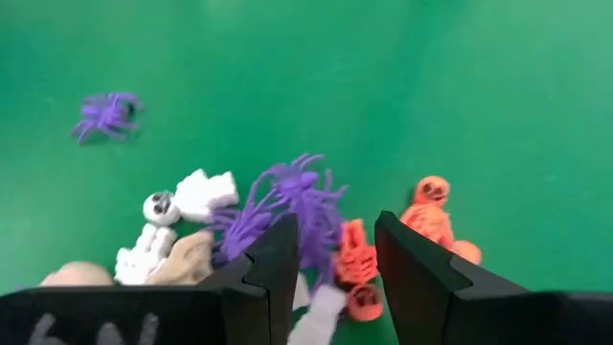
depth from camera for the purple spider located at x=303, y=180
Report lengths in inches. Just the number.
5.3
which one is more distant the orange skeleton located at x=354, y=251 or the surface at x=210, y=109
surface at x=210, y=109
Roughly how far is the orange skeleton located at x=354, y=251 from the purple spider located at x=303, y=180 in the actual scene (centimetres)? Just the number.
3.7
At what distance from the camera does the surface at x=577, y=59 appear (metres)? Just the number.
0.170
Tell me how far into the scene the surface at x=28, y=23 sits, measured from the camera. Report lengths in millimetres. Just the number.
178
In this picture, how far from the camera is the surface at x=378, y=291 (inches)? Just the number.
4.6
